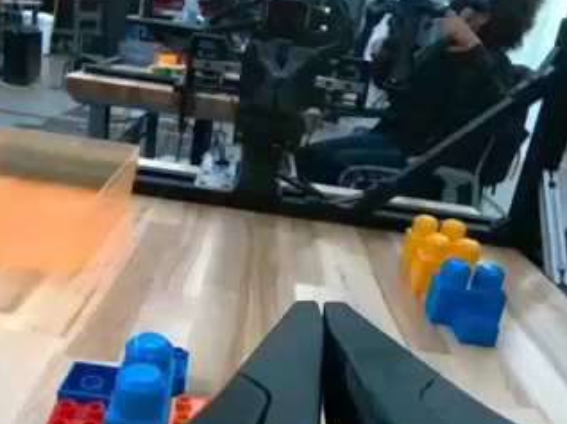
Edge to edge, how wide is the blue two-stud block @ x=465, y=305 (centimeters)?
6.5
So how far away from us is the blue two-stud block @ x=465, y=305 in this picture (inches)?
20.7
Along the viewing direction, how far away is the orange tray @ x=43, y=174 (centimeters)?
74.4
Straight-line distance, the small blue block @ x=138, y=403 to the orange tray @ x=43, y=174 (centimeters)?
52.5
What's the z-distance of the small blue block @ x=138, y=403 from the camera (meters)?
0.299
